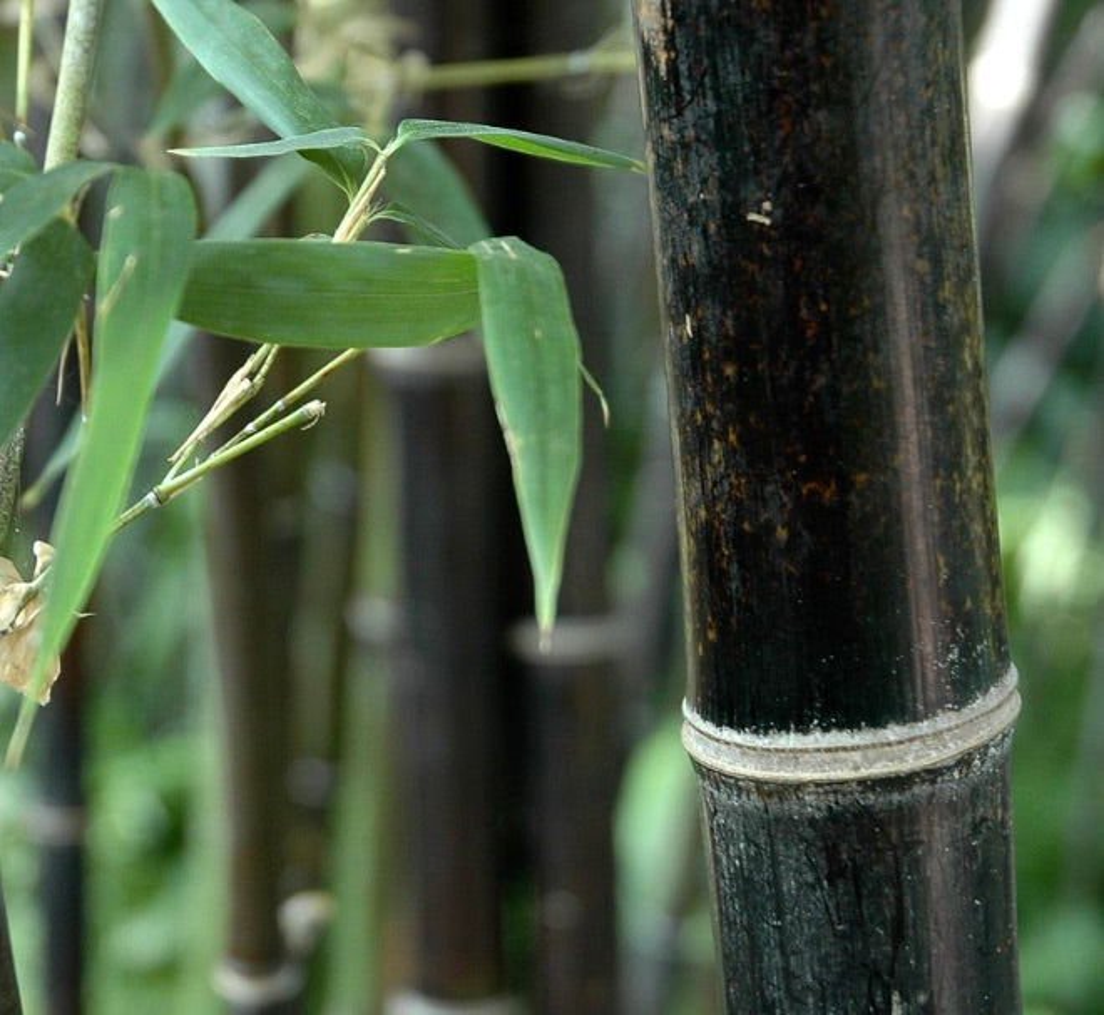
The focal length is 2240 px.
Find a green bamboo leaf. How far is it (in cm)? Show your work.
Location: (114, 390)
Endpoints: (14, 756), (164, 174)
Span in pixels = √((164 - 14)² + (756 - 174)²) = 601 px
Physical span ≈ 8.5 cm
Distance from the camera = focal length × physical span / span in pixels = 2240 × 8.5 / 601 = 31.7 cm
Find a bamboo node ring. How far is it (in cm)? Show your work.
Location: (853, 743)
Endpoints: (696, 759), (1011, 726)
Span in pixels = √((1011 - 696)² + (759 - 726)²) = 317 px
Physical span ≈ 5.3 cm
Distance from the camera = focal length × physical span / span in pixels = 2240 × 5.3 / 317 = 37.5 cm
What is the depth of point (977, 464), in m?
0.374
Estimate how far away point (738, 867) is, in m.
0.384
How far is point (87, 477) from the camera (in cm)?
31.4
